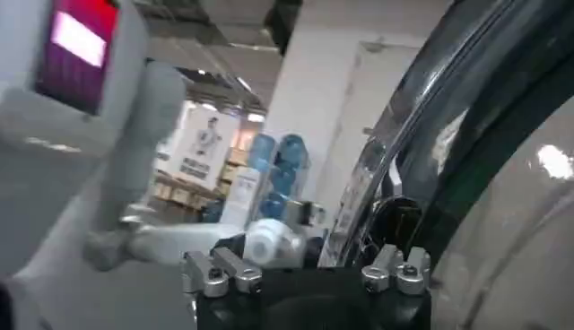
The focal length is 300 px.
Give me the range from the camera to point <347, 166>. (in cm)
231 cm
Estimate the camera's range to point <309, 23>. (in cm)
262 cm
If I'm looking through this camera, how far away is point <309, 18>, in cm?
263 cm
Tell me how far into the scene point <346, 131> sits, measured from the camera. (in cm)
236 cm
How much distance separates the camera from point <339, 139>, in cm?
237 cm
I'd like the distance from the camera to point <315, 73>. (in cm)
253 cm
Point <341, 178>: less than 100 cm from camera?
No
